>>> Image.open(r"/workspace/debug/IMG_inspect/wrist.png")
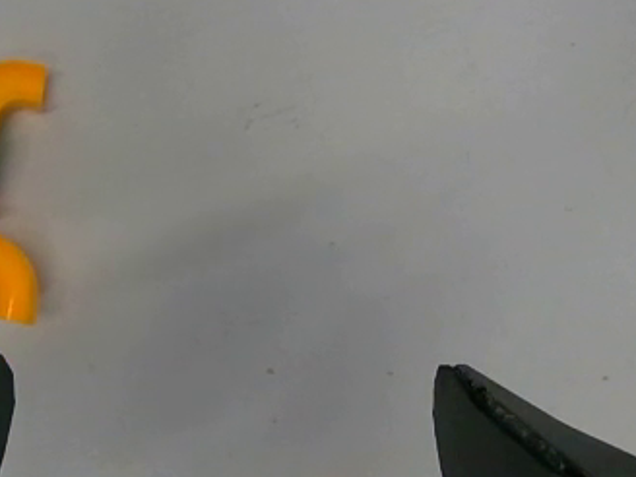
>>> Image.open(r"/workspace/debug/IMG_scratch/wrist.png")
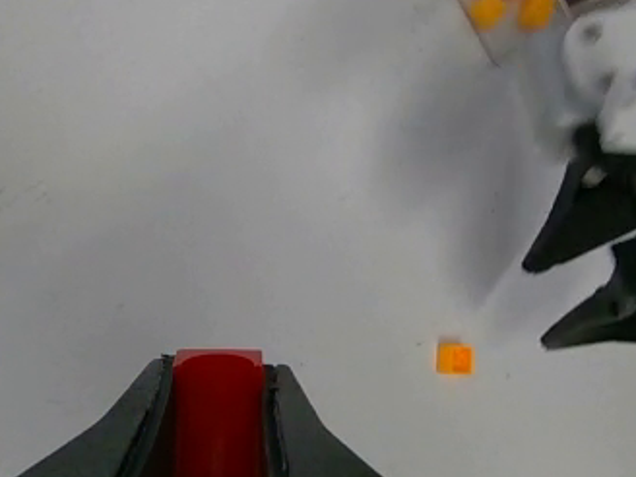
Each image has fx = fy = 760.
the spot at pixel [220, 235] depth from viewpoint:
14.2 inches.
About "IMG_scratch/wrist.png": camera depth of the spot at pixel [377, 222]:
16.2 inches.
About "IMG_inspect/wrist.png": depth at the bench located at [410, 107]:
14.6 inches.
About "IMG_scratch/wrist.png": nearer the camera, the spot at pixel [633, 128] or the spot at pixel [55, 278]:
The spot at pixel [633, 128].
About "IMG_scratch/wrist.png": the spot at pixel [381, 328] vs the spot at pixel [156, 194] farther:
The spot at pixel [381, 328].
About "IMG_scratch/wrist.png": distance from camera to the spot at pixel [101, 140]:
13.2 inches.
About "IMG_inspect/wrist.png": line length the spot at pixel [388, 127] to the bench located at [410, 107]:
0.6 inches.
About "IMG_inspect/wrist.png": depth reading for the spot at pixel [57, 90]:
12.2 inches.
